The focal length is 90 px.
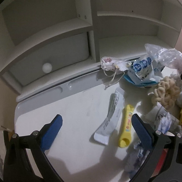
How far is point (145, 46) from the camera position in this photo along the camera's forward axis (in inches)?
5.49

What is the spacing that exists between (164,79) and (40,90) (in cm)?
27.8

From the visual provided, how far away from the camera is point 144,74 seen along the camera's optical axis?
0.14 metres

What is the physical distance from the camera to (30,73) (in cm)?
18.8

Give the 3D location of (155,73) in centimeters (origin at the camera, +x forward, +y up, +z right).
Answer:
(12.6, 3.3, 12.1)

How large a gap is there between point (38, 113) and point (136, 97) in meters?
0.22

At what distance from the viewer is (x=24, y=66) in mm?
163

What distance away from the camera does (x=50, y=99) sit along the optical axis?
0.599 feet

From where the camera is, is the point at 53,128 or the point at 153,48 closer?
the point at 53,128

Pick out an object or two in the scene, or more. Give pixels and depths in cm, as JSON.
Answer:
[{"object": "blue-white pouch", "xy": [143, 70], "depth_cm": 14.4}, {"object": "face mask", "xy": [113, 65], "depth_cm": 17.2}, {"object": "yellow wrapper", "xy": [127, 124], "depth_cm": 12.8}, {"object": "white desk", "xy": [73, 112], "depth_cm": 16.2}, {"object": "cream knitted scrunchie", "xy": [165, 93], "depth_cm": 11.7}, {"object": "white wrapper", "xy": [111, 117], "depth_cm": 14.8}]

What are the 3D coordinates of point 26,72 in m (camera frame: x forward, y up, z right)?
(0.178, 0.049, -0.174)

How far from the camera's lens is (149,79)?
12.1 cm

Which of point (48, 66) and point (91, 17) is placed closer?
point (91, 17)

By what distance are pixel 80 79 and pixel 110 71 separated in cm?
7.2

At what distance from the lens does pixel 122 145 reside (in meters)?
0.12

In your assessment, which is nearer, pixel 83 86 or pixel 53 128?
pixel 53 128

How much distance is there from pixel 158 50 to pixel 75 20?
228mm

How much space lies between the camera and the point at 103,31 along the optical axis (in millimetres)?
283
